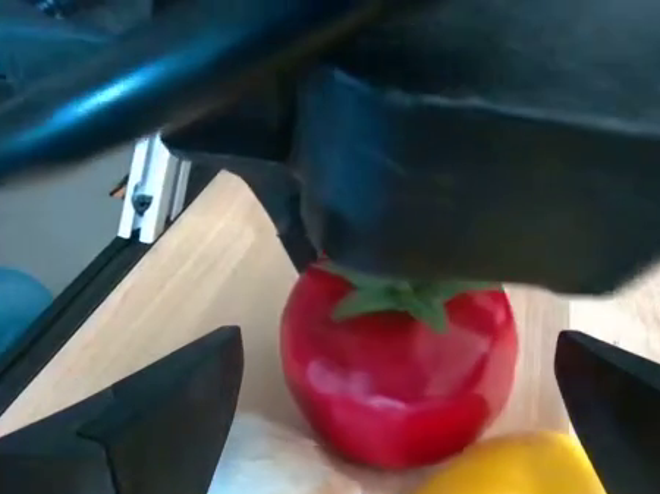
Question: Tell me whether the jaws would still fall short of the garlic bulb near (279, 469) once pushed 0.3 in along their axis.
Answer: Yes.

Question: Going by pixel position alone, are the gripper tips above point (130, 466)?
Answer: Yes.

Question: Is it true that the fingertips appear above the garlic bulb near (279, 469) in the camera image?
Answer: Yes.

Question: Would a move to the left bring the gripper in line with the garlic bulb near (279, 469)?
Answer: Yes.

